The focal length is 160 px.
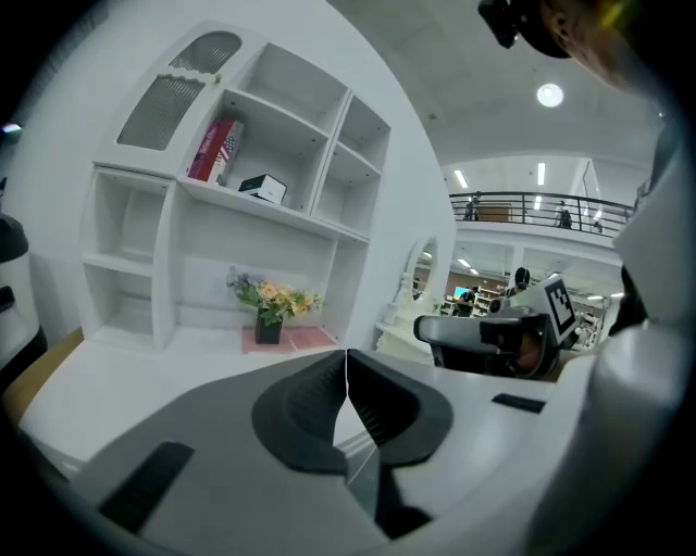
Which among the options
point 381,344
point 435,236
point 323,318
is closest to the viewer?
point 323,318

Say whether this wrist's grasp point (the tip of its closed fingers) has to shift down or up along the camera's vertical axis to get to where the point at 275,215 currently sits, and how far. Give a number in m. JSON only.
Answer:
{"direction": "up", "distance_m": 0.272}

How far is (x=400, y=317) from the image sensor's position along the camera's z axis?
1231mm

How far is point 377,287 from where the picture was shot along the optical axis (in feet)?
3.81

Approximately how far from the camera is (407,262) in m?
1.35

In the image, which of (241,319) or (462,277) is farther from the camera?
(462,277)

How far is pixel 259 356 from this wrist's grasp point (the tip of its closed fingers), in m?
0.56

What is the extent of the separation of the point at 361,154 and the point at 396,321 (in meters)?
1.18

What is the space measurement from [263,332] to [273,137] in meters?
0.78

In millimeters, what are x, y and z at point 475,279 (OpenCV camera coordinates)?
(4640, 183, 4962)

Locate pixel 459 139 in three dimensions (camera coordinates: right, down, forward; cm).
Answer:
(293.3, -349.2, 299.6)

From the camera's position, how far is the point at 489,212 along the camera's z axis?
10.713 feet

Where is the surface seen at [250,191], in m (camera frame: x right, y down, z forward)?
(-0.288, -0.252, 0.427)

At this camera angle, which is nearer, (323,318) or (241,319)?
(241,319)

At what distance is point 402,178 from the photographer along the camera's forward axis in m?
1.14

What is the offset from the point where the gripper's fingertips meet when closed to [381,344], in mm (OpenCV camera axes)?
(267, 493, 1088)

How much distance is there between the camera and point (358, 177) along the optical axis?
2.430ft

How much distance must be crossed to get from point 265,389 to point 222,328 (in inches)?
29.70

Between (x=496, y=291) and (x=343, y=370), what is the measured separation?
6.85 metres

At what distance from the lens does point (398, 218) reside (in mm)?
1178

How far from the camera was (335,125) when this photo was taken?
0.50 meters

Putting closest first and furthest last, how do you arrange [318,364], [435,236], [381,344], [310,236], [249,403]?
[249,403] < [318,364] < [310,236] < [381,344] < [435,236]

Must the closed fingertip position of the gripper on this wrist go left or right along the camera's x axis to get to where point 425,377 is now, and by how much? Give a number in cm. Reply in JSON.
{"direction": "right", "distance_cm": 3.1}

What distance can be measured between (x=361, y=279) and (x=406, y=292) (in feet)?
2.53

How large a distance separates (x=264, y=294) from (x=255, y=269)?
281 mm

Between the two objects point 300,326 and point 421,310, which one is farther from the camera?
point 421,310

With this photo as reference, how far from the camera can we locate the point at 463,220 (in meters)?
3.58
